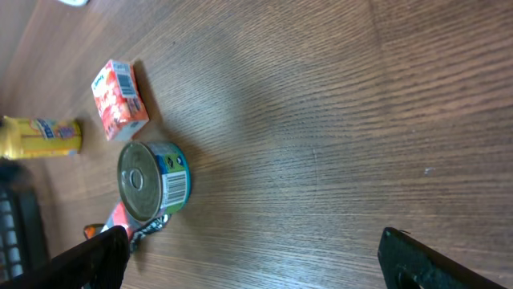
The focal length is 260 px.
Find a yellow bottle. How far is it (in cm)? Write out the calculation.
Location: (40, 138)
Opposite edges: (41, 119), (41, 156)
Apparent span = 156 - 119 = 37 px
Real span ≈ 5.4 cm
Depth = focal length × real span / apparent span = 260 × 5.4 / 37 = 37.9 cm
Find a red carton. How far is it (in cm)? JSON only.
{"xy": [120, 98], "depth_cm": 26.1}
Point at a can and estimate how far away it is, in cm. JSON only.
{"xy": [152, 181], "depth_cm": 22.8}
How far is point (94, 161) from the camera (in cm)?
37.8
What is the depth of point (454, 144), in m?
0.122
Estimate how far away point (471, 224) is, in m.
0.120
